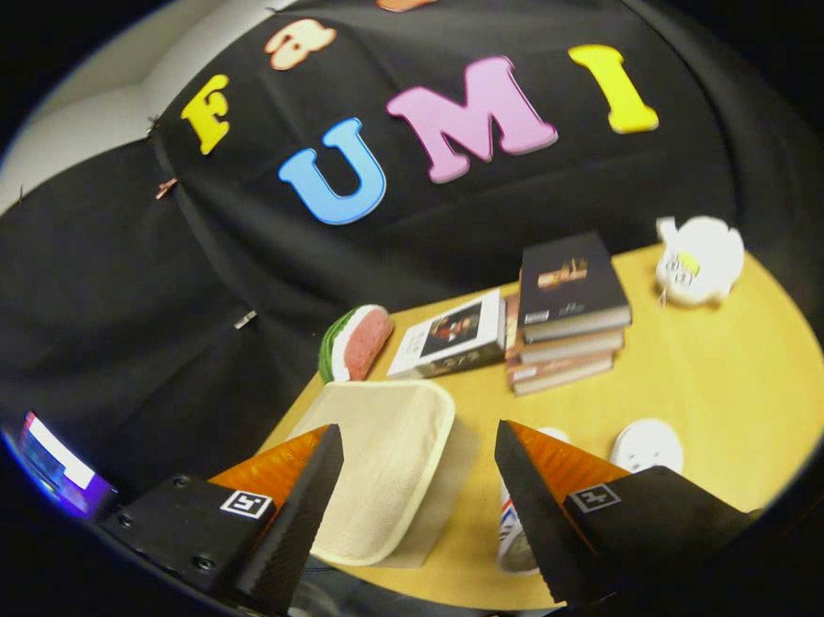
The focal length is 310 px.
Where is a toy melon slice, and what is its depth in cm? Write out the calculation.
Position in the image: (357, 340)
Edge pixels: (328, 329), (377, 358)
Size in pixels = sqrt((377 - 328)**2 + (358 - 329)**2) = 57 px
Actual size ~ 14.5 cm
Depth = focal length * actual size / size in pixels = 310 * 14.5 / 57 = 78.9 cm
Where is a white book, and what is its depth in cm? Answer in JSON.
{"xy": [453, 333], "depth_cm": 62.1}
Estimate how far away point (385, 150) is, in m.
0.776
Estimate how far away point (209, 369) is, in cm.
95.2
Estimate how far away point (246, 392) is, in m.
1.042
